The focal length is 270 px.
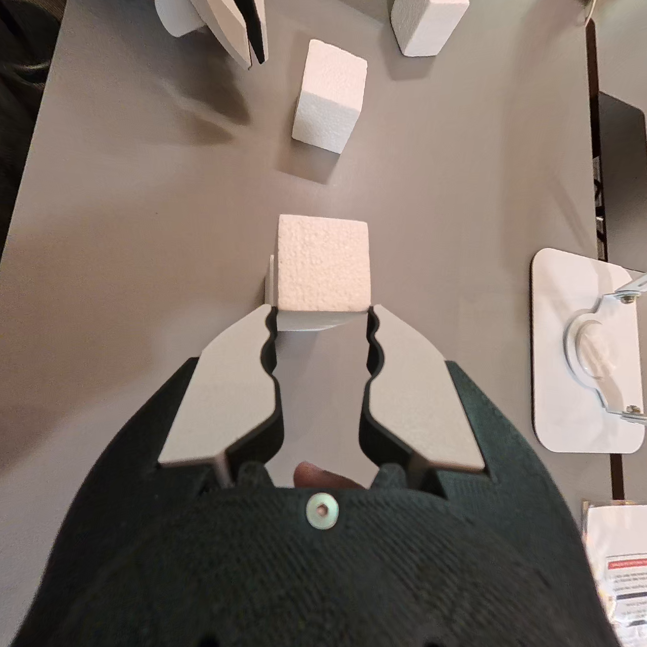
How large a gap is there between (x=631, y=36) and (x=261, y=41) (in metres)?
0.61

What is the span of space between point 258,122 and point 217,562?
30.1 centimetres

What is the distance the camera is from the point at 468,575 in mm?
43

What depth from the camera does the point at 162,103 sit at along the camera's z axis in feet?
0.74

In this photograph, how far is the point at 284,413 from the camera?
222 mm

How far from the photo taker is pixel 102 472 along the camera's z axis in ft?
0.20

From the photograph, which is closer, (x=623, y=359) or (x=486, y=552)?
(x=486, y=552)

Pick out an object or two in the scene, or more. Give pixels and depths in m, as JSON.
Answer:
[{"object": "white base plate", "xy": [556, 350], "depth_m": 0.303}, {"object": "white foam cube", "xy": [324, 262], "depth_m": 0.134}, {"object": "grey table", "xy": [140, 245], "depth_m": 0.208}]

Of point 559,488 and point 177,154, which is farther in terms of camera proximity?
point 559,488

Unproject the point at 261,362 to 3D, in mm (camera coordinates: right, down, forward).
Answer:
(-21, 13, 92)

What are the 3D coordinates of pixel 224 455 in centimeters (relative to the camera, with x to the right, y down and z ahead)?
(-2.3, 3.1, 6.4)

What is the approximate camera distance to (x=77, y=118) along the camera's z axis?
20.6 centimetres

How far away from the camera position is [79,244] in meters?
0.20

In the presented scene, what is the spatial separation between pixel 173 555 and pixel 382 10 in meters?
0.46

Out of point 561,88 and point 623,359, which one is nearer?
point 623,359

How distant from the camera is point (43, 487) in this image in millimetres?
177

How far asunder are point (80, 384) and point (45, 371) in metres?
0.02

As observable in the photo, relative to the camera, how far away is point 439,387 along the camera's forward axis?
0.08 m
